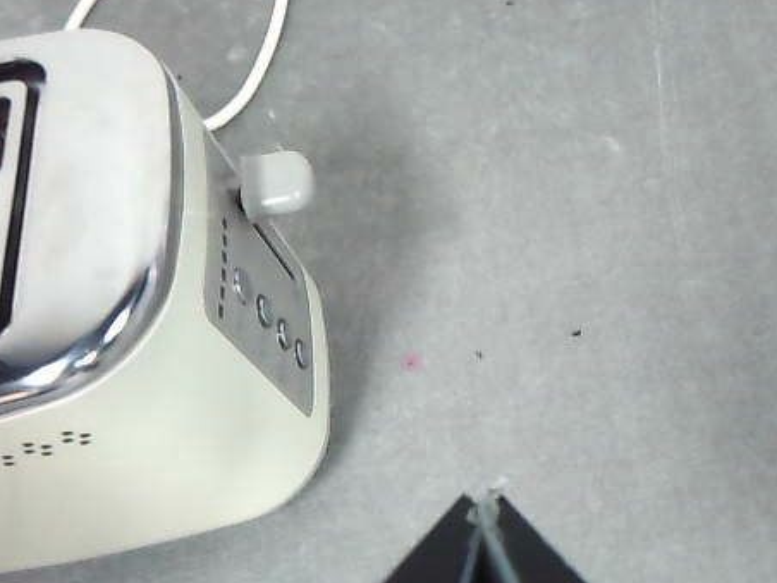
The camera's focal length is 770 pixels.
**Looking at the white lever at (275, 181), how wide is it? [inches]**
1.1 in

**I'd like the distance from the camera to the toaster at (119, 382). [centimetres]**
The camera is 23.9 cm from the toaster at (119, 382).

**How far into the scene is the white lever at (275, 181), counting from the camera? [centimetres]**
Estimated at 30.2 cm.

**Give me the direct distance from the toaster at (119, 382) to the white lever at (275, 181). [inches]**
Best guess: 4.1 in.

